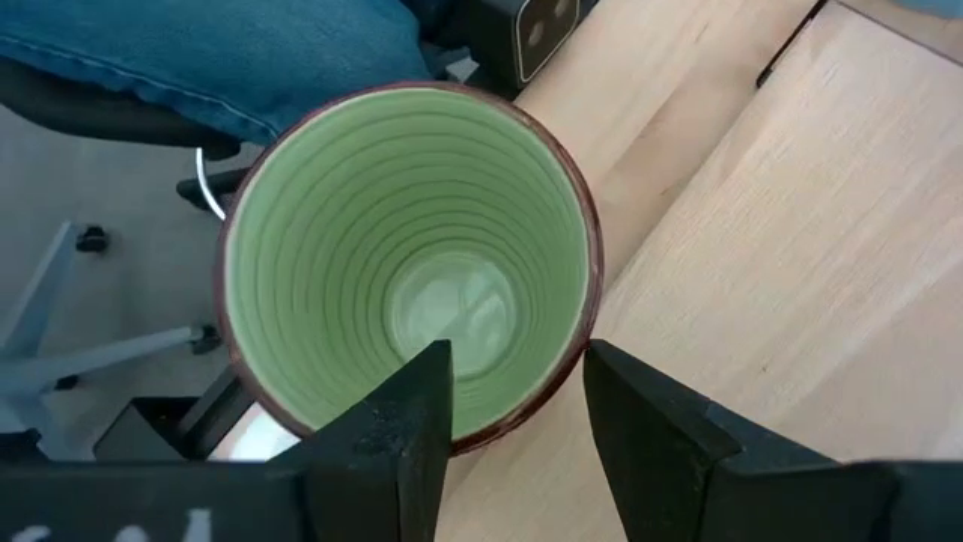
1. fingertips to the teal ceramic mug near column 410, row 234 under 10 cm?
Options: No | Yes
Yes
